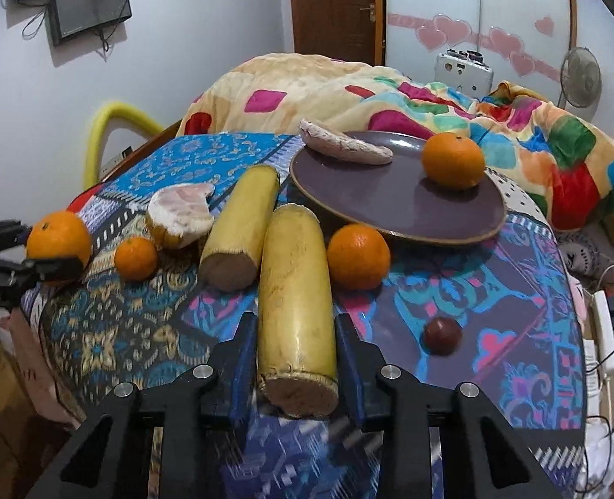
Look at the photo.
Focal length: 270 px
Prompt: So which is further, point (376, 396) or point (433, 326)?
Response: Point (433, 326)

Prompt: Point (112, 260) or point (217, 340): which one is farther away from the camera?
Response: Point (112, 260)

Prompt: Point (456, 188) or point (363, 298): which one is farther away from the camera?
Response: Point (456, 188)

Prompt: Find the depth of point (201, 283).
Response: 160 millimetres

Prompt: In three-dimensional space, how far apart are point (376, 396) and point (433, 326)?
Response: 71 millimetres

